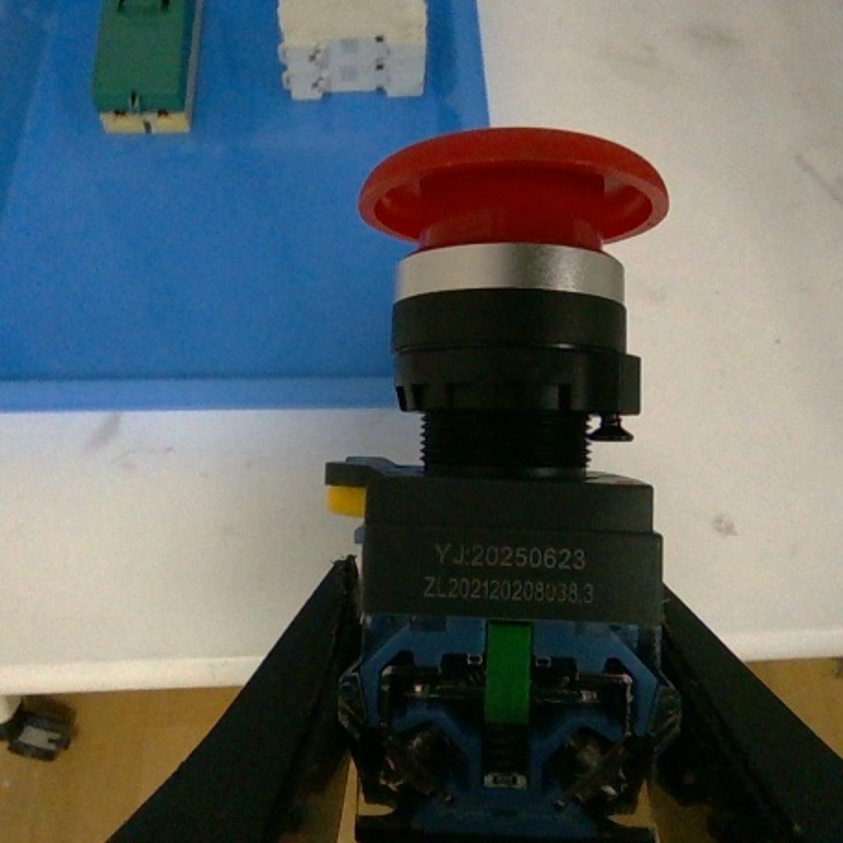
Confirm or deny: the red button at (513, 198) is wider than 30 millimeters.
No.
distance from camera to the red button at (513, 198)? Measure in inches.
3.0 inches.
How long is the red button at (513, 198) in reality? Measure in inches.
1.3 inches.
